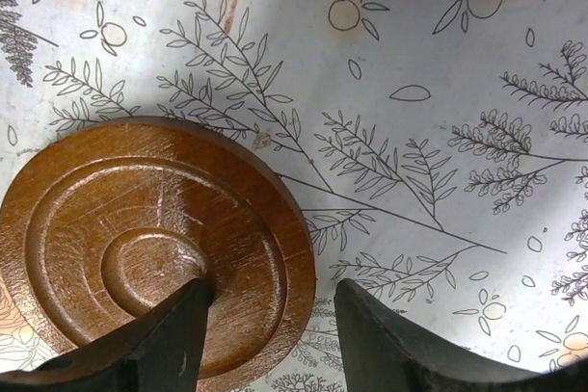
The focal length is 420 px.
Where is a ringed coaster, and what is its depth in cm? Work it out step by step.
Location: (145, 206)
Opposite edges: (4, 201), (313, 294)
Size in the image = √((313 - 4)² + (294 - 201)²) = 323 px
Real size ≈ 10.5 cm
Depth = focal length × real size / size in the image = 420 × 10.5 / 323 = 13.7 cm
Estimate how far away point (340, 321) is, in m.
0.140
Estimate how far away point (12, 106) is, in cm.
12.9
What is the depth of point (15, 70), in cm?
12.4
